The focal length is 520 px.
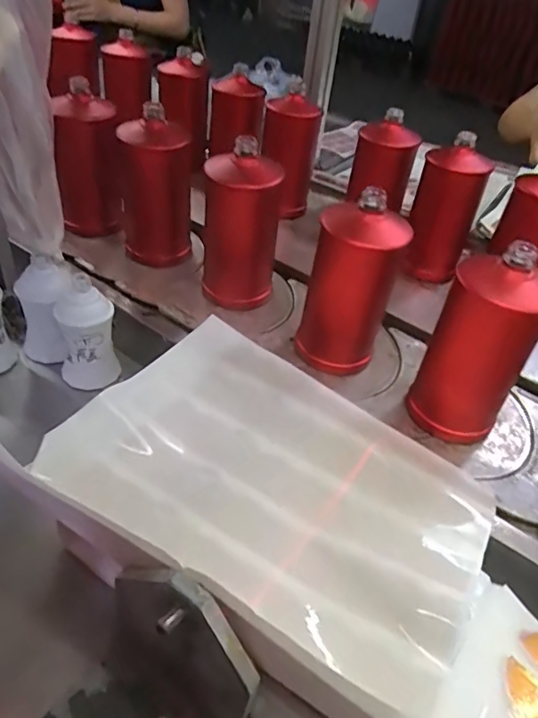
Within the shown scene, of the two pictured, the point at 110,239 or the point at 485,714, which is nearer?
the point at 485,714

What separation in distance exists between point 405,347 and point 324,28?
636mm

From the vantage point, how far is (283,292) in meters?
0.679

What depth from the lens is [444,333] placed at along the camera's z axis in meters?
0.482

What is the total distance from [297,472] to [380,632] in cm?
12.7

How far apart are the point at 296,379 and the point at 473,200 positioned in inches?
15.16

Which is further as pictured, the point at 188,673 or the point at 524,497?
the point at 524,497

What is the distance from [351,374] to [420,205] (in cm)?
29.6

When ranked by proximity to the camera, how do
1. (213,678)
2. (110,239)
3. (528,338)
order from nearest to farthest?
(213,678)
(528,338)
(110,239)

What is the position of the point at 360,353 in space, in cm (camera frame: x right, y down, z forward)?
(10.2, -0.6, 57.6)

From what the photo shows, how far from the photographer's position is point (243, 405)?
45.6 cm

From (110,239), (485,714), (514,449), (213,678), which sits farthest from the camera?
(110,239)

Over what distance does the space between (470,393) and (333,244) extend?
191mm

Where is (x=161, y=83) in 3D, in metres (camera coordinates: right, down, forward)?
(-0.193, -0.497, 0.930)

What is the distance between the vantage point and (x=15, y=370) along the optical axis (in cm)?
56.2

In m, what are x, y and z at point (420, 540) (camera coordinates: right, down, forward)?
(0.110, 0.132, 0.375)

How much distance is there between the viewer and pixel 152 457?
0.405 metres

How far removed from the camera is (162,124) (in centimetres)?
62.1

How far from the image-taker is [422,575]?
1.161ft

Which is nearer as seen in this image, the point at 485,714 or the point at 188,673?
the point at 188,673

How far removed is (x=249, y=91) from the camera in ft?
2.787

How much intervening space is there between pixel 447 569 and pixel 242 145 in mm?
442

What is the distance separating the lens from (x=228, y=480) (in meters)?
0.399
